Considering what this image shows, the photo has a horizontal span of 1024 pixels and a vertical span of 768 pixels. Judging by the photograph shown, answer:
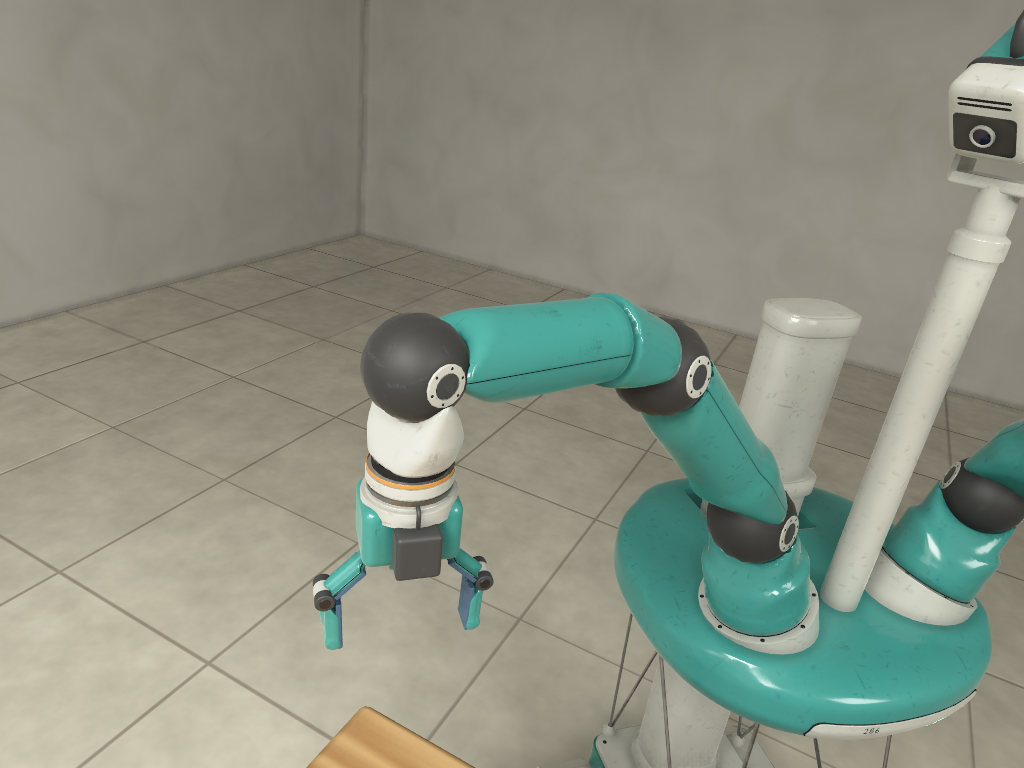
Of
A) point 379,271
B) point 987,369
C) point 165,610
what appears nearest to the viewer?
point 165,610

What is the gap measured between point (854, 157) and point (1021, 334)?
1297mm

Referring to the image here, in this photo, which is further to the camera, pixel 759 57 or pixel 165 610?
pixel 759 57

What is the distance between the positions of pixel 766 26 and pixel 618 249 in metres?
1.509

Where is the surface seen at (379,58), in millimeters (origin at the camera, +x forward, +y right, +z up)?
(5102, -939, 2307)

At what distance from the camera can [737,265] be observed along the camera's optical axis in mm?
4423

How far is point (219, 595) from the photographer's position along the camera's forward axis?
6.795 feet

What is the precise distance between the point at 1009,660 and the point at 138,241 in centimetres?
434.7

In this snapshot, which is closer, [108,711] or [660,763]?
[660,763]

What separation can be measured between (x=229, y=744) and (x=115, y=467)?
51.37 inches

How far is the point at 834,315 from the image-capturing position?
1.043 metres

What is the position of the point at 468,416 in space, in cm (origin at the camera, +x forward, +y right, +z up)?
(320.2, -19.4, -14.5)

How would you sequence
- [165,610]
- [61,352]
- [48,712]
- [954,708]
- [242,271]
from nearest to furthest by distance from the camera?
[954,708]
[48,712]
[165,610]
[61,352]
[242,271]

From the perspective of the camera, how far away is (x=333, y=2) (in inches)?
187.42

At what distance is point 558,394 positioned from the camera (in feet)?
11.496

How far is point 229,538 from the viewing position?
2297 mm

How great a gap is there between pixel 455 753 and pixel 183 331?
2762 millimetres

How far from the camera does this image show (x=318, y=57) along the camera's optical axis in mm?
4785

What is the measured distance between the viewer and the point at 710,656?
0.936 meters

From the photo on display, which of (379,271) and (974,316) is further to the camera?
(379,271)

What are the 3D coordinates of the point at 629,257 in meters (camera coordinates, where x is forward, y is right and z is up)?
(4.731, 0.772, 0.832)

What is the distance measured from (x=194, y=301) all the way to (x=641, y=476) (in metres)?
2.723

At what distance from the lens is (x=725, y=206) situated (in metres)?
4.339
